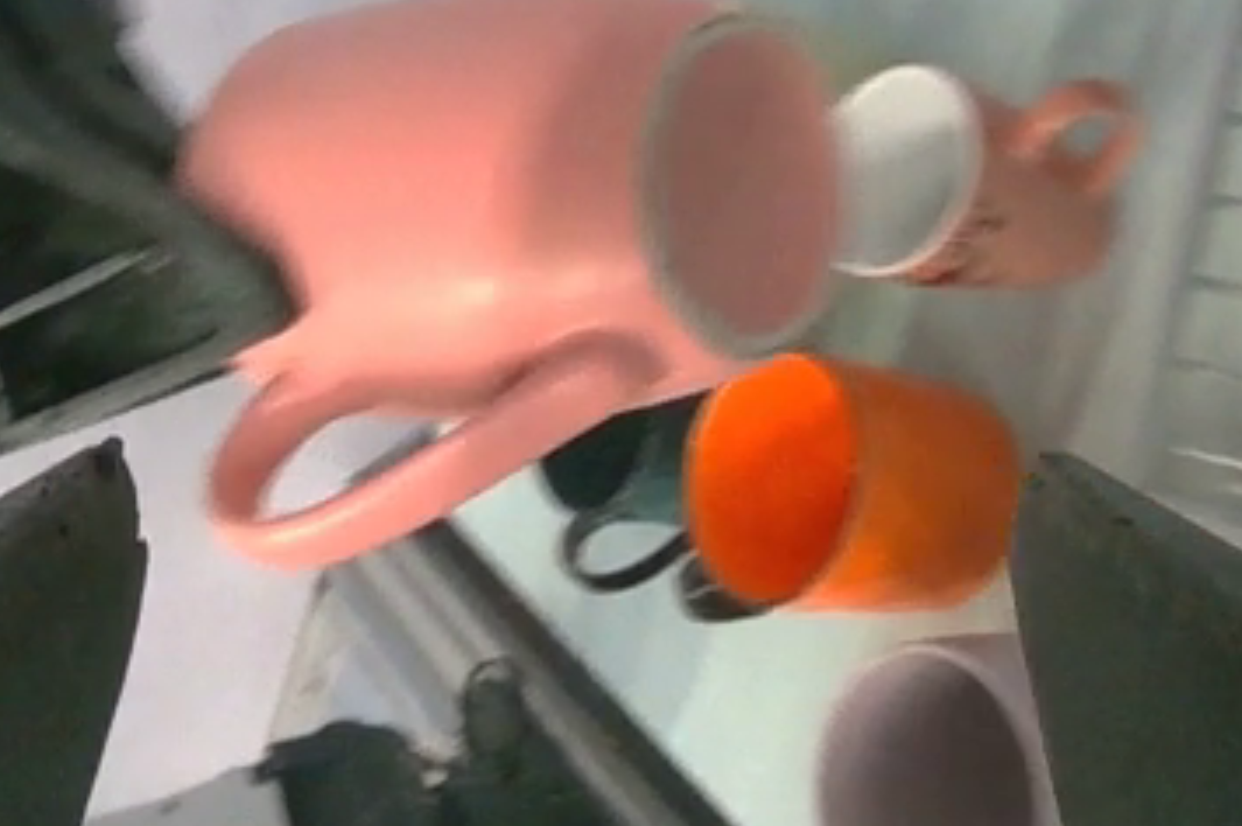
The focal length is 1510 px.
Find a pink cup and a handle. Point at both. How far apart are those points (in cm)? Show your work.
Pink cup: pixel (519, 166), depth ≈ 22.7 cm
Handle: pixel (582, 383), depth ≈ 23.0 cm
Gap in the image plane ≈ 3.4 cm
Depth gap = 23.0 - 22.7 = 0.3 cm
Straight-line distance = √(gap in the image plane² + depth gap²) = √(3.4² + 0.3²) = 3.4 cm
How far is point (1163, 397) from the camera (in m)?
0.49
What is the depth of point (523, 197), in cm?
22.7
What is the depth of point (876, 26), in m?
0.62
